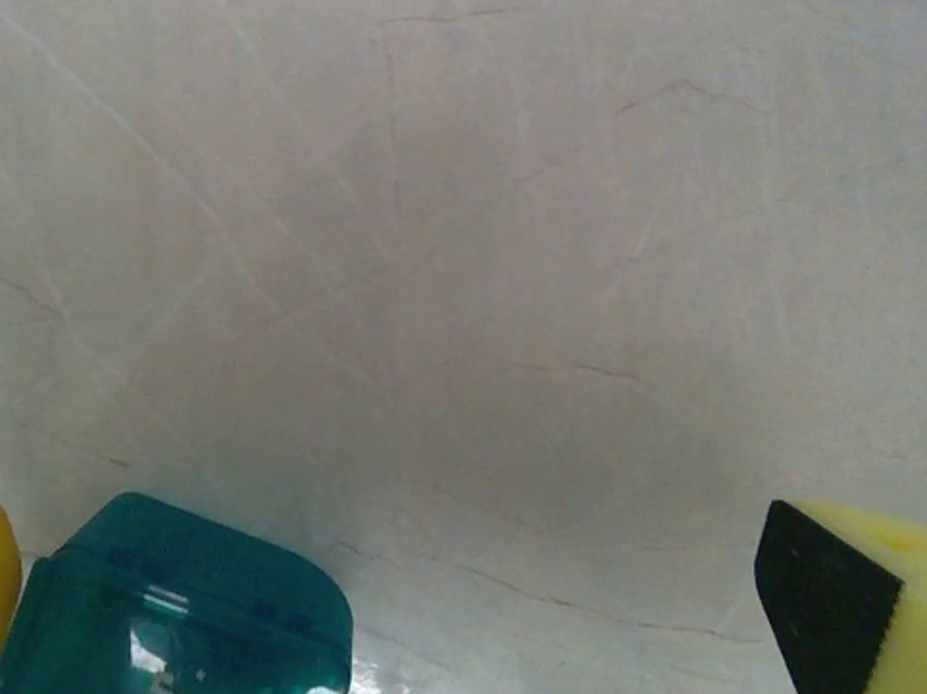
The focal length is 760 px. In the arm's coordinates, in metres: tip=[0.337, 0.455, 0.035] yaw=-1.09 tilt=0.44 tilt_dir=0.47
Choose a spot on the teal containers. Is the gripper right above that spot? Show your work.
Teal containers: pixel (177, 616)
Going straight down, the gripper lands at: (386, 497)
Offset right in the picture ≈ -0.025 m
Offset up in the picture ≈ -0.006 m
Picture right, in the arm's axes = (cos(yaw), sin(yaw)) = (cos(-1.09), sin(-1.09)) = (0.462, -0.887)
Picture up, in the arm's axes = (-sin(yaw), cos(yaw)) = (0.887, 0.462)
Move = offset right * picture right + offset up * picture up = -0.025 * (0.462, -0.887) + (-0.006) * (0.887, 0.462) = (-0.017, 0.019) m
Goal = tip + move = (0.337, 0.455) + (-0.017, 0.019) = (0.320, 0.474) m
Length of the move = sqrt((-0.017)^2 + 0.019^2) = 0.025 m
Lined up (within 0.02 m)? 0.025 >= 0.02, so no
